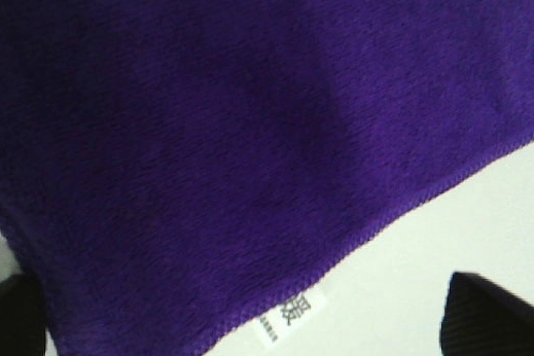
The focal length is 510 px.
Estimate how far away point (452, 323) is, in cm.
11.7
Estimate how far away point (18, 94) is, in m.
0.098
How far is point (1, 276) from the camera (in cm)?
10.8
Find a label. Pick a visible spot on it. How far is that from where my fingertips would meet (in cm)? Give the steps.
Where the fingertips would meet: pixel (241, 310), depth: about 12.1 cm
Label: pixel (290, 315), depth: about 15.4 cm
Ahead = object depth - fingertip depth = 15.4 - 12.1 = 3.3 cm
Right of the fingertips: about 1.5 cm
Down from the fingertips: about 1.0 cm
Total distance = sqrt(ahead^2 + right^2 + down^2) = sqrt(3.3^2 + 1.5^2 + 1.0^2) = 3.8 cm
